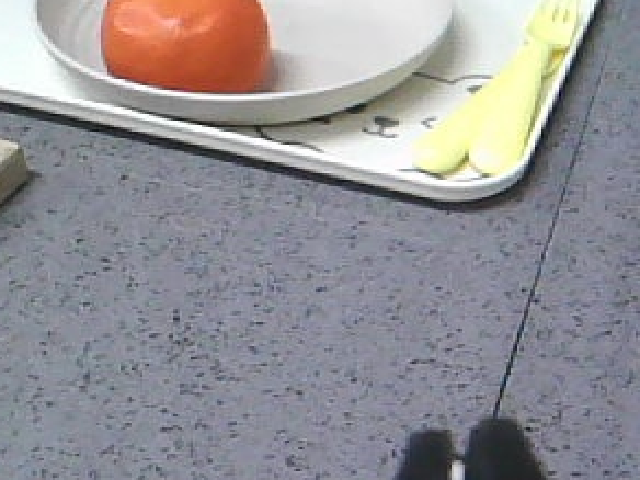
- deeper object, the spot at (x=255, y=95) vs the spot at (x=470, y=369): the spot at (x=255, y=95)
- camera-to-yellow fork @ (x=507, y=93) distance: 486 mm
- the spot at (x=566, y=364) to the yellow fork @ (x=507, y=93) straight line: 163 mm
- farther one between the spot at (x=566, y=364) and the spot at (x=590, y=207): the spot at (x=590, y=207)
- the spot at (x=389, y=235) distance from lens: 425 mm
